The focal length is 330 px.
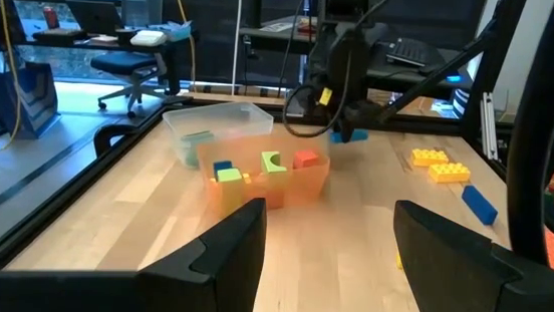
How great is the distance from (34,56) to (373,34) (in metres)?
2.970

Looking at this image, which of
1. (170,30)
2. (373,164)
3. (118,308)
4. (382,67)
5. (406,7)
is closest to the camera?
(118,308)

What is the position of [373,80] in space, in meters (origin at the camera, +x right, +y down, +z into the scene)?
(0.311, -0.241, 1.028)

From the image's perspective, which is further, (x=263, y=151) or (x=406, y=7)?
(x=406, y=7)

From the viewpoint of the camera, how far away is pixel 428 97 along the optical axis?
95.1cm

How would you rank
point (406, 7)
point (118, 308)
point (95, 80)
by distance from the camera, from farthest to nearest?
point (95, 80) → point (406, 7) → point (118, 308)

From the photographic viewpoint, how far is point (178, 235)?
0.438 m

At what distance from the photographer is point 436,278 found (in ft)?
0.254

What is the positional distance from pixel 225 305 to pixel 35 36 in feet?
8.466

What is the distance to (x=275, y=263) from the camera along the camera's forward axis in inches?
15.66

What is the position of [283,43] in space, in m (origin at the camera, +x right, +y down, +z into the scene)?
(0.024, -0.390, 1.132)

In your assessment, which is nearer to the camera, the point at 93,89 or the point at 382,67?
the point at 382,67

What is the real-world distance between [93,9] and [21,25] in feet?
1.433

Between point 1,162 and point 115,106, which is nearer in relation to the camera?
point 1,162

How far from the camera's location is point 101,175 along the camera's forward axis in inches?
21.84

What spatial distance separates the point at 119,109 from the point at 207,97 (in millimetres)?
2784

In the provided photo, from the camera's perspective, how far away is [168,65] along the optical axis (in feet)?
8.192

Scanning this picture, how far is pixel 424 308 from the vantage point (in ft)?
0.276

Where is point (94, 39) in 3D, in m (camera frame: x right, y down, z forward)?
(-1.121, -0.718, 2.055)

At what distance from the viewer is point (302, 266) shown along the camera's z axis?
39.4 centimetres

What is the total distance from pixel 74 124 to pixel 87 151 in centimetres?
59.6

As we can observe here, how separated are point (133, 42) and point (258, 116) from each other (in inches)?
63.61

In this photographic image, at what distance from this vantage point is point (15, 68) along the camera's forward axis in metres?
2.533
